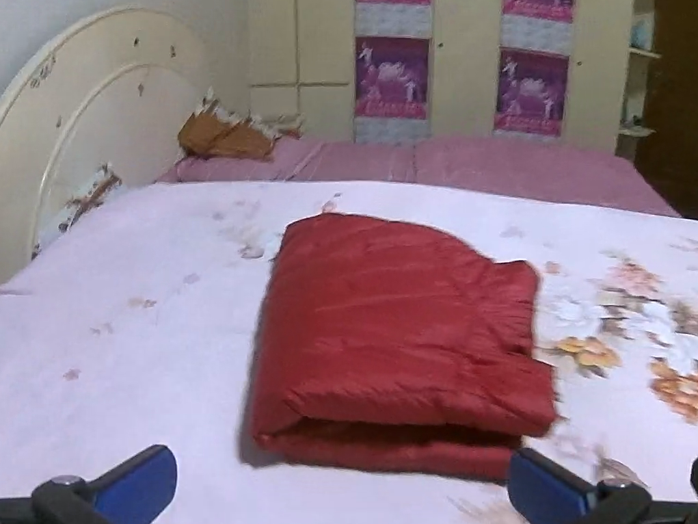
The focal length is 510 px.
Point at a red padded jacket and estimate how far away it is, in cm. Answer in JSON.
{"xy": [396, 345], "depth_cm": 36.6}
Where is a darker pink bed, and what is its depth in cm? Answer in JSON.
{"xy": [424, 163], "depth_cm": 178.9}
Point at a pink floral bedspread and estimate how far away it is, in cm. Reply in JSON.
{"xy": [82, 386], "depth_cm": 42.0}
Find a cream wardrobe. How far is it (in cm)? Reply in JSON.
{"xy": [459, 4], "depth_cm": 210.5}
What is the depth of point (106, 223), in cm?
72.5
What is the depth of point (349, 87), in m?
2.42
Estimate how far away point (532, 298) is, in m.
0.44
